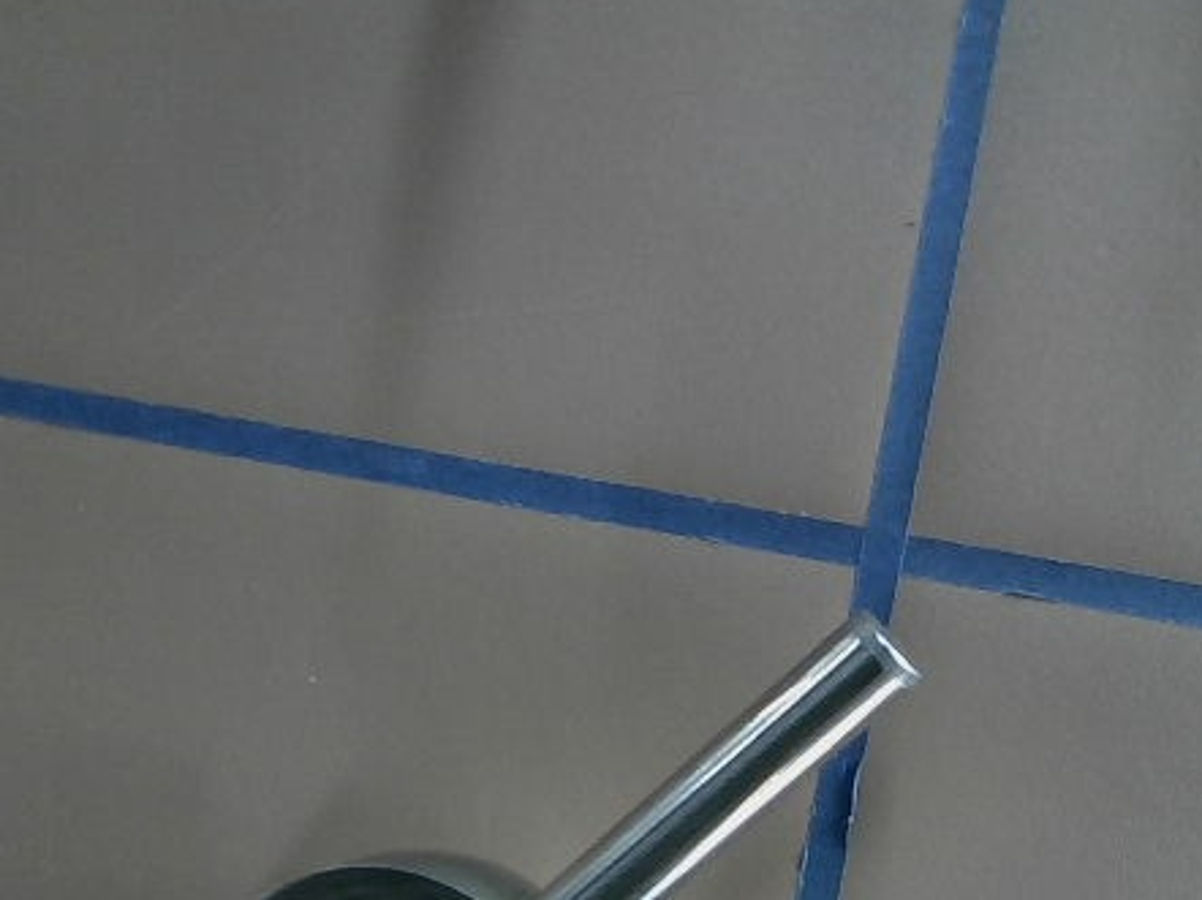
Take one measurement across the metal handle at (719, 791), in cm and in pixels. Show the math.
Real size: about 1.6 cm
Edge pixels: (692, 760), (743, 819)
Size in the image = sqrt((743 - 692)^2 + (819 - 760)^2) = 78 px
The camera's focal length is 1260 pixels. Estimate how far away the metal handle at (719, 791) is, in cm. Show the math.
Depth = focal length * real size / size in the image = 1260 * 1.6 / 78 = 25.8 cm
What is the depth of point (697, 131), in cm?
31.3
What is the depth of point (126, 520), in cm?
32.1
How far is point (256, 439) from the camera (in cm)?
32.0
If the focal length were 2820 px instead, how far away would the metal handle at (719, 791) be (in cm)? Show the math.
Depth = focal length * real size / size in the image = 2820 * 1.6 / 78 = 57.8 cm
